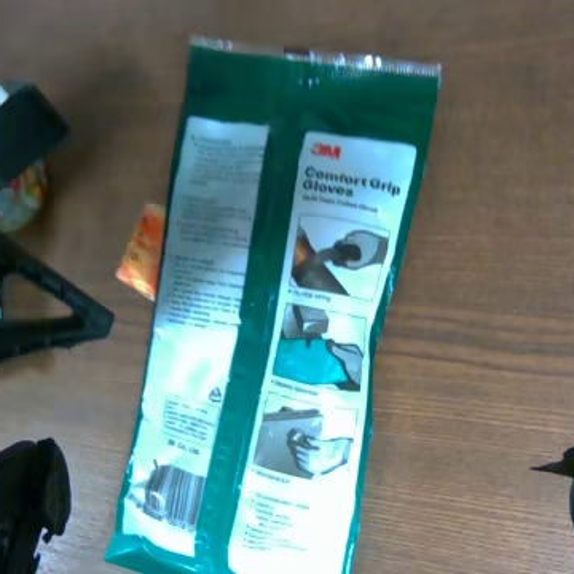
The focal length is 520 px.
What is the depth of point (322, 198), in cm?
27.2
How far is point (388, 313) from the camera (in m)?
0.285
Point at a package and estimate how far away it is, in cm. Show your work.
Position in the image: (303, 141)
Endpoints: (156, 296), (379, 334)
Size in pixels = sqrt((379 - 156)^2 + (334 - 296)^2) = 226 px
True size: about 12.7 cm
Depth = focal length * true size / size in pixels = 520 * 12.7 / 226 = 29.2 cm
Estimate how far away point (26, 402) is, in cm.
35.2
